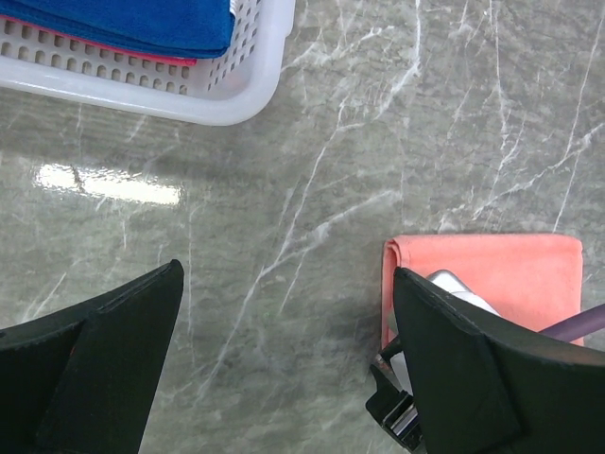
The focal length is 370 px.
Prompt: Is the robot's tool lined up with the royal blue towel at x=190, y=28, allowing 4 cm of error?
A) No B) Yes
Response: A

